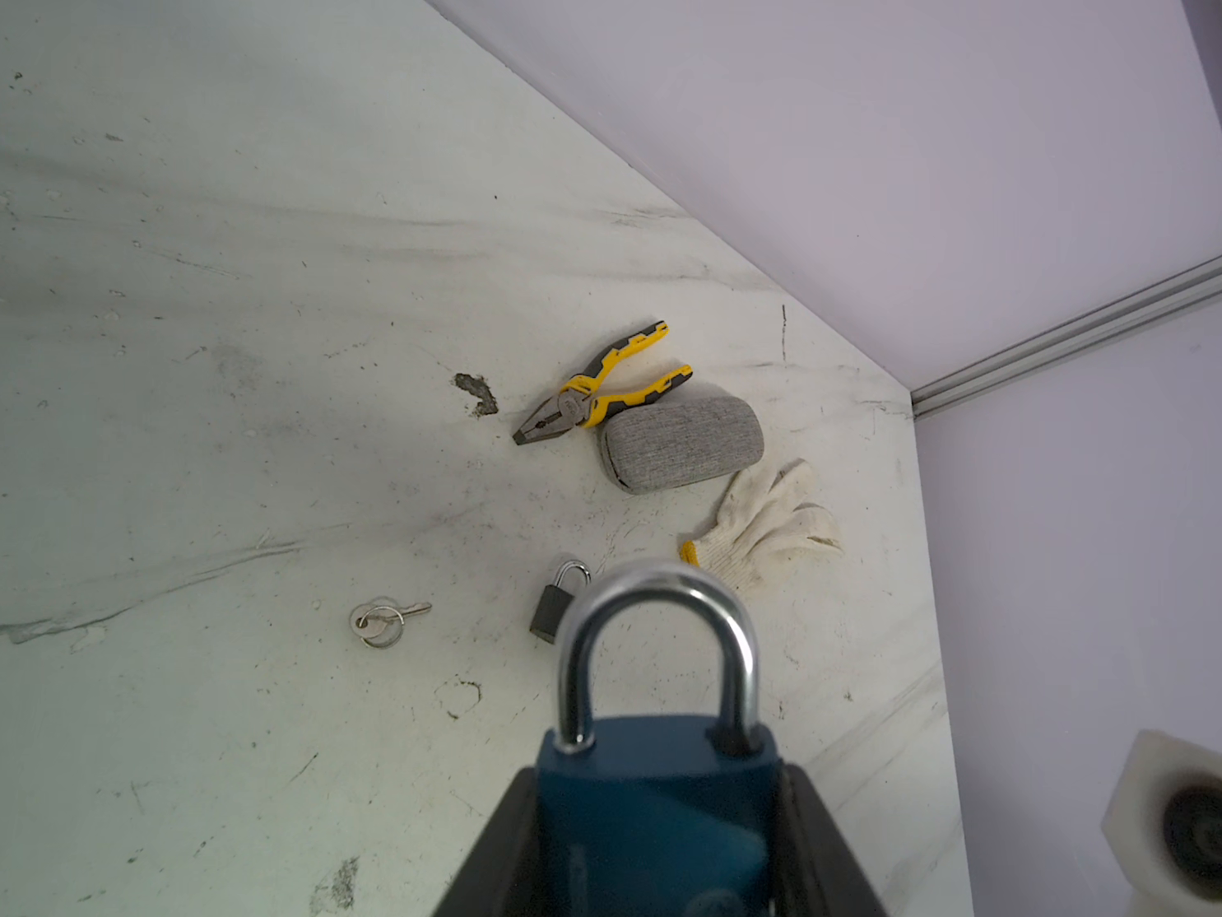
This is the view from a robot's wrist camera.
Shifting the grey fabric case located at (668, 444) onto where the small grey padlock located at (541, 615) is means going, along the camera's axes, 7.6 cm to the left, 10.0 cm down and 6.7 cm back.
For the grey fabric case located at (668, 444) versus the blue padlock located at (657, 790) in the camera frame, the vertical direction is up.
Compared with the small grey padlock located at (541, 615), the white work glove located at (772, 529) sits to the right in the photo.
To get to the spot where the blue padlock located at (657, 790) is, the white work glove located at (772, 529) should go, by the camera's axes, 9.7 cm to the left, 0.6 cm down and 40.8 cm back.
